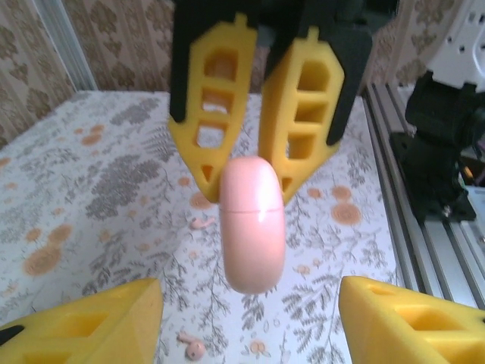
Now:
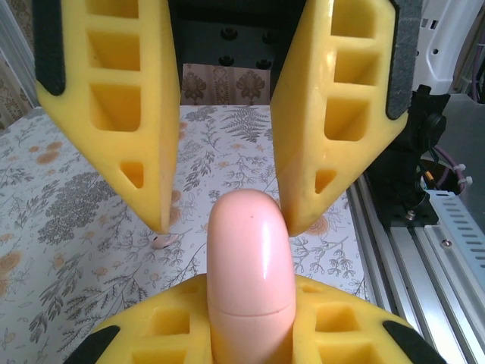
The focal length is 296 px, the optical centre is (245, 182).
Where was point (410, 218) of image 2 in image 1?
[446, 214]
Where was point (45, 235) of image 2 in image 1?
[91, 211]
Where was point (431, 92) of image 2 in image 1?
[477, 89]
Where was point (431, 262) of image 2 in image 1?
[466, 259]
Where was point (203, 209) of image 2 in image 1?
hidden
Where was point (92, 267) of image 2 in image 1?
[135, 243]
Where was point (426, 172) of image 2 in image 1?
[464, 168]
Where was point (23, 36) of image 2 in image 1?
[70, 24]
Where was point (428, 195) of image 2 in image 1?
[466, 191]
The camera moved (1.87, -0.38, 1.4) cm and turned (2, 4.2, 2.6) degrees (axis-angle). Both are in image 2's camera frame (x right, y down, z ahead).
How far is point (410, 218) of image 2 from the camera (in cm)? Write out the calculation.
Same point in image 1: (446, 214)
Lens distortion: small
Corrected for the turn = (446, 214) rotated by (-2, -4.2, -2.6) degrees = (418, 214)
Parallax in x = 418 − 410 = 8 px, too small to triangulate
Estimated depth ≈ 37.7 cm
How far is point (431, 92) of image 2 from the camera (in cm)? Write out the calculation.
Same point in image 1: (477, 89)
Lens distortion: small
Corrected for the turn = (477, 89) rotated by (-2, -4.2, -2.6) degrees = (438, 95)
Parallax in x = 438 − 431 = 7 px, too small to triangulate
Estimated depth ≈ 32.4 cm
